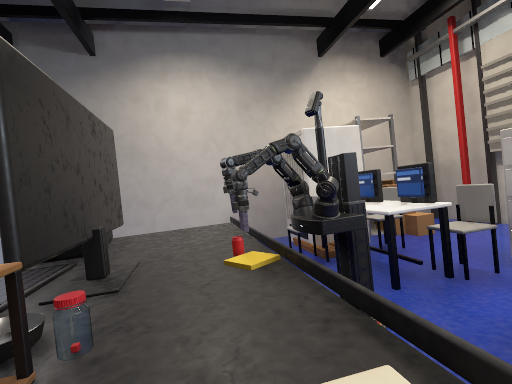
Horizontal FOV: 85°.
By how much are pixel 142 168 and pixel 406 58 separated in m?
6.56

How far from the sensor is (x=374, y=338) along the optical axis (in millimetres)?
567

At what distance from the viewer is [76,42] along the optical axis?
202.41 inches

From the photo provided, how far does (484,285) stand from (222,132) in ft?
15.41

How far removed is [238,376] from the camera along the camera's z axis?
1.624ft

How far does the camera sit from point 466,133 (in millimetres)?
5509

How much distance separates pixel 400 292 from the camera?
2.60 meters

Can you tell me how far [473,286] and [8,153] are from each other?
3343 millimetres

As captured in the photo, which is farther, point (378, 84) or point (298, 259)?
point (378, 84)

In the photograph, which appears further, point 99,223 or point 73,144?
point 99,223

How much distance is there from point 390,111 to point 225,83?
3937 millimetres

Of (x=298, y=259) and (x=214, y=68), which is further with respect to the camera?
(x=214, y=68)

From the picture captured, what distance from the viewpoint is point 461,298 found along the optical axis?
2359 millimetres

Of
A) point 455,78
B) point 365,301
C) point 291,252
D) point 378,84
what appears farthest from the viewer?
point 378,84

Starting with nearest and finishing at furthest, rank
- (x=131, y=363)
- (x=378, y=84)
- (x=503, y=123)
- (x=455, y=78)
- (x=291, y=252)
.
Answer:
(x=131, y=363) → (x=291, y=252) → (x=503, y=123) → (x=455, y=78) → (x=378, y=84)

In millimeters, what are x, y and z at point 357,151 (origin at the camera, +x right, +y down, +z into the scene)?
(1641, -655, 4537)

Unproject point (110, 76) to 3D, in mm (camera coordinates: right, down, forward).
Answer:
(-2732, -2168, 5267)

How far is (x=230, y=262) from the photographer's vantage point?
47.78 inches

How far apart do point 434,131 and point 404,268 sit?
432.7 cm

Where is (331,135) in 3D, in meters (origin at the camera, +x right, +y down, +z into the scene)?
(1.193, -0.893, 4.434)

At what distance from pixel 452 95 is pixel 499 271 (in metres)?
4.30

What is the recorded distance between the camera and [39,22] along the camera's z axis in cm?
500.8

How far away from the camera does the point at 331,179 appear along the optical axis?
1484mm
